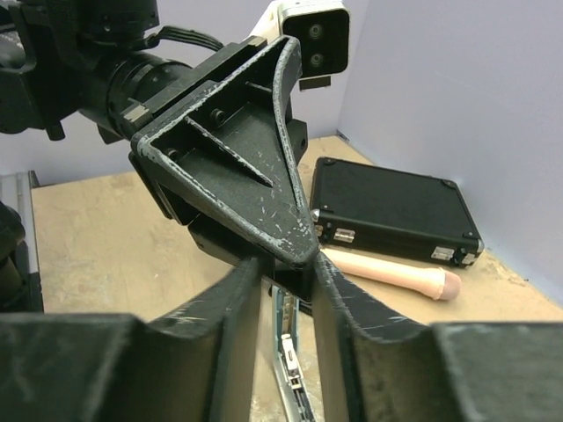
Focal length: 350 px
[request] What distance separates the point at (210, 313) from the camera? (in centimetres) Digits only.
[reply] 8.0
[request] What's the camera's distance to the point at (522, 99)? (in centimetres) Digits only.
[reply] 57.7
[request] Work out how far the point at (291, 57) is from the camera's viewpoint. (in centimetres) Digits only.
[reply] 17.4
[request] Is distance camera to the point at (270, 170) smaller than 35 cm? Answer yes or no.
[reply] Yes
